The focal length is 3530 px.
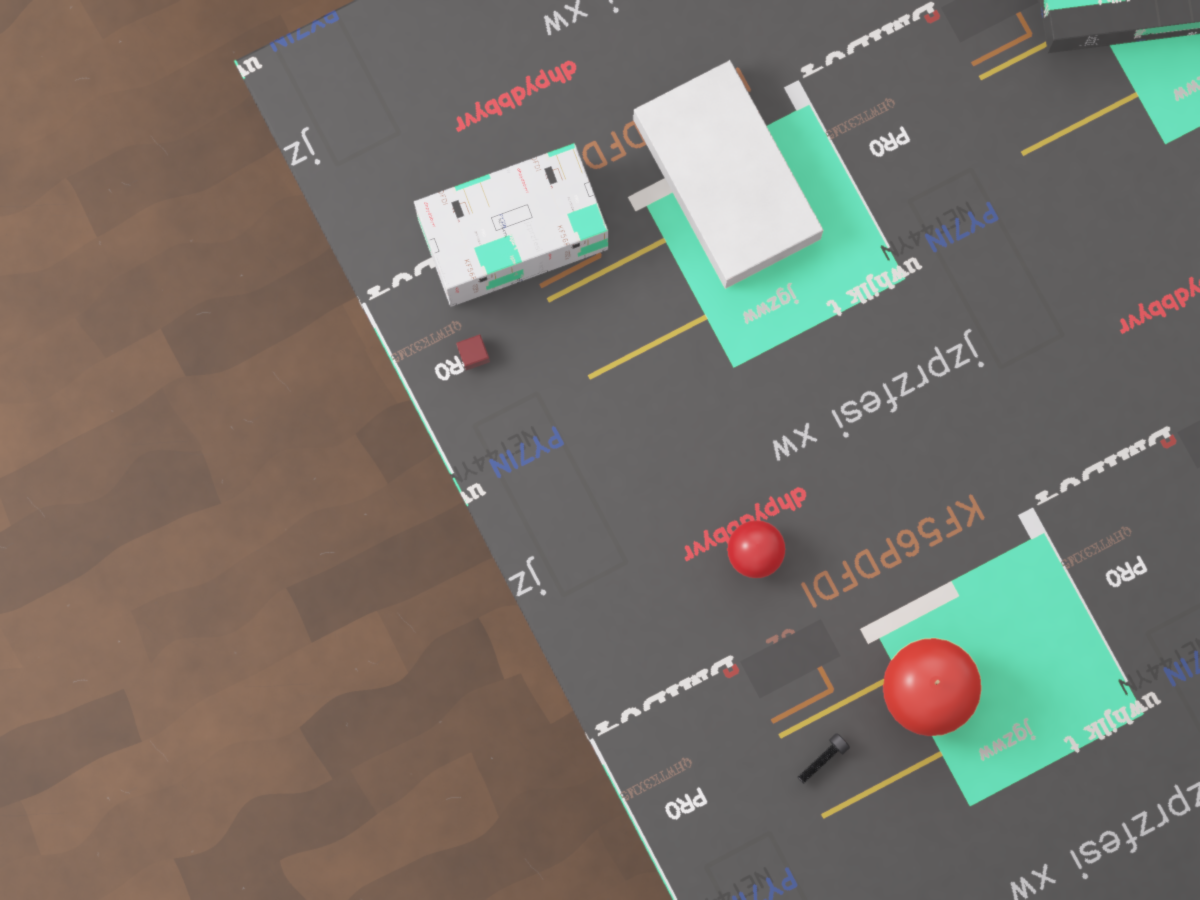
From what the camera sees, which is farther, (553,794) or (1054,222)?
(553,794)

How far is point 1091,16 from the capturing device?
2.668 m

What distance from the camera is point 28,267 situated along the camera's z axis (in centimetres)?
332.0

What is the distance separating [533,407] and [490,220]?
149mm

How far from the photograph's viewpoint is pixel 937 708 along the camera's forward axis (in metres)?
2.563

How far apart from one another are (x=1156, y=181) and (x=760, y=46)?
319 millimetres

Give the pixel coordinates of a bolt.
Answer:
[826, 756]

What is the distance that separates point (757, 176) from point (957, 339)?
0.195 meters

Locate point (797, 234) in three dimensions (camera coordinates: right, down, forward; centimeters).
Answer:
(14.8, -16.2, 264.7)

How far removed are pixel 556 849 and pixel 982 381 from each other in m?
0.780

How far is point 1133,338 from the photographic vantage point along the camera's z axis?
2668 mm

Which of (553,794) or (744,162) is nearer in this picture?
(744,162)

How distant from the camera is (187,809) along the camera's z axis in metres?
3.241

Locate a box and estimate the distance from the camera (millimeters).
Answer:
(512, 225), 2613 millimeters

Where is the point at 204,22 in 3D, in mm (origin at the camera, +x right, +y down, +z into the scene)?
(-376, -407, 3356)

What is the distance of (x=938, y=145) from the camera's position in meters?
2.692

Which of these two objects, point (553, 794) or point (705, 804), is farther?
point (553, 794)

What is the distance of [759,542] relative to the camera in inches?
102.44

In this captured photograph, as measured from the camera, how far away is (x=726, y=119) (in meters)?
2.661
